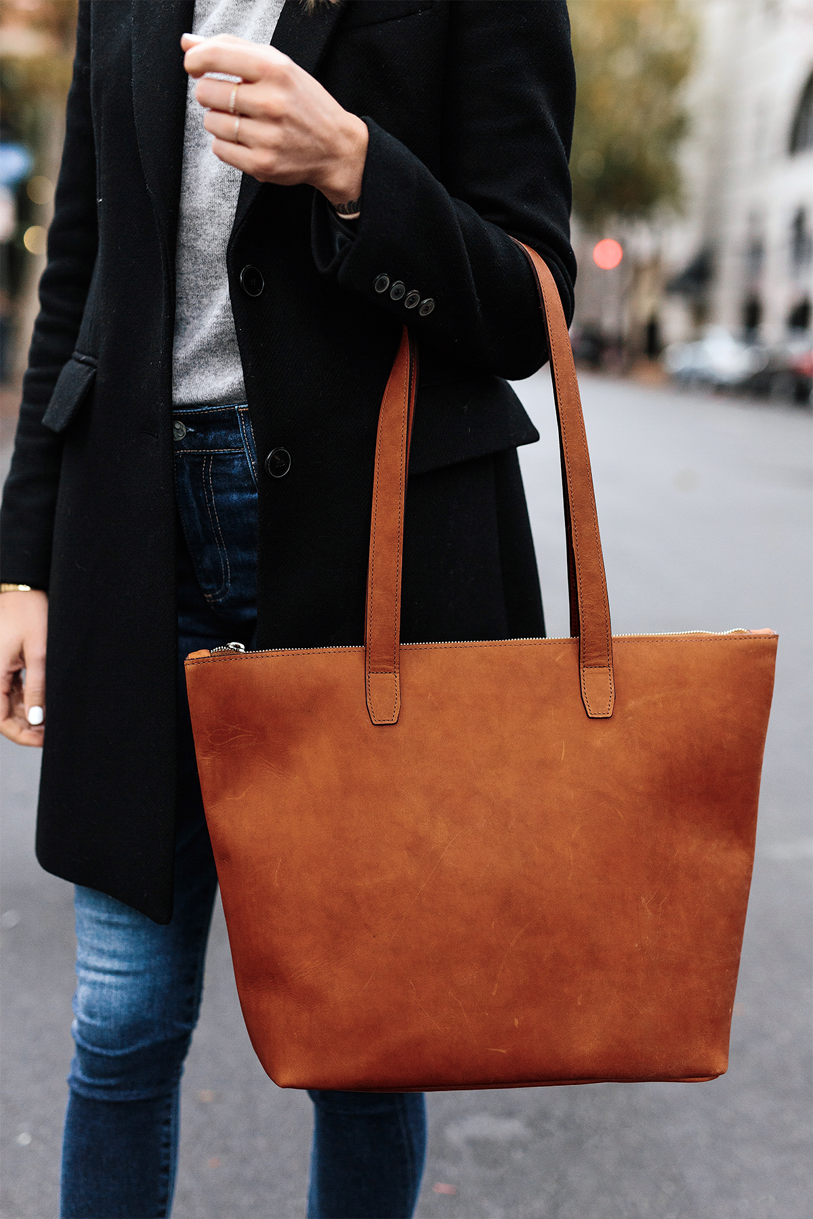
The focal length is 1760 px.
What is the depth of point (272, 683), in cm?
118.0
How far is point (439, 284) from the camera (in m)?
1.182
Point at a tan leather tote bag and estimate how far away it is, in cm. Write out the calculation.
Pixel: (485, 823)
Endpoints: (454, 1085), (546, 268)
Size in pixels = sqrt((546 - 454)^2 + (1085 - 268)^2) = 822 px
True size: about 55.9 cm
Depth = focal length * true size / size in pixels = 1760 * 55.9 / 822 = 119.7 cm
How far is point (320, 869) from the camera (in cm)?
119.2
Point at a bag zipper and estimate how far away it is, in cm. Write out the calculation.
Pixel: (517, 641)
Endpoints: (210, 652), (747, 630)
Size in pixels = sqrt((747 - 210)^2 + (652 - 630)^2) = 537 px
True size: about 36.6 cm
Depth = focal length * true size / size in pixels = 1760 * 36.6 / 537 = 120.0 cm
